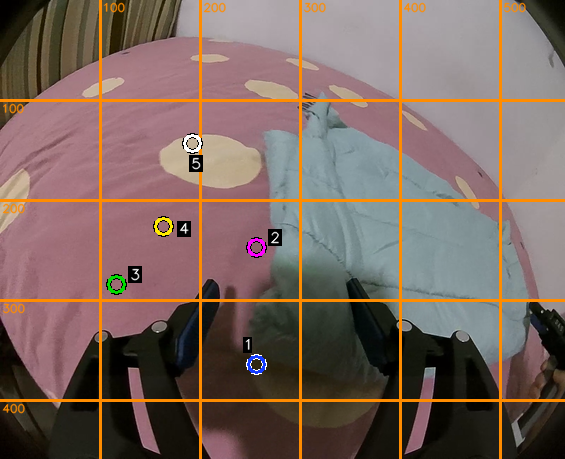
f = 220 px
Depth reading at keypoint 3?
0.119 m
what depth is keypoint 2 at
0.165 m
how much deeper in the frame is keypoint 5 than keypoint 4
0.062 m
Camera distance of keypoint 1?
0.117 m
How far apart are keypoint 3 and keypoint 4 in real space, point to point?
0.058 m
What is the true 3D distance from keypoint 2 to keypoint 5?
0.143 m
